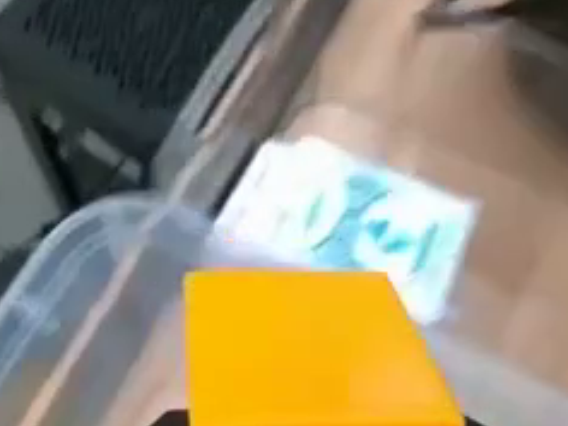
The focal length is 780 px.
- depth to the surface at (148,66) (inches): 29.2
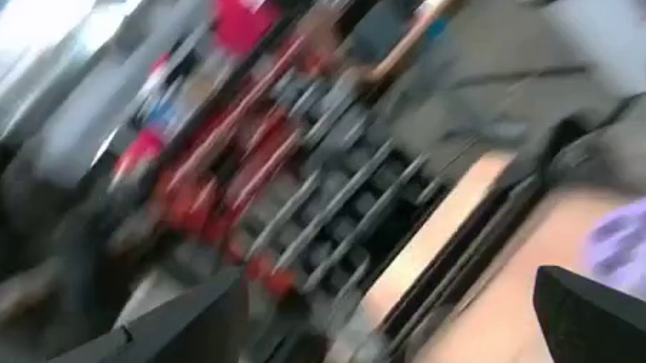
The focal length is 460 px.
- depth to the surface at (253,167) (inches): 85.7
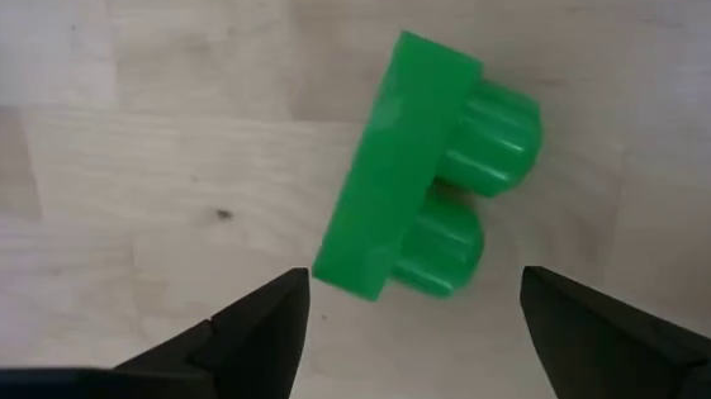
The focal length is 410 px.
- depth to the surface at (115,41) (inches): 5.7
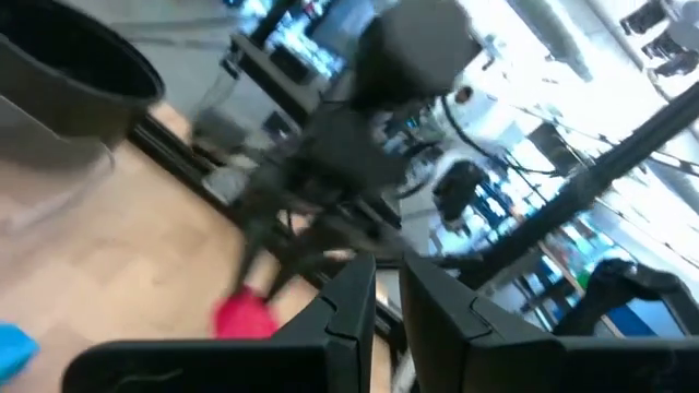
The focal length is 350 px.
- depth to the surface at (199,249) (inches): 19.0
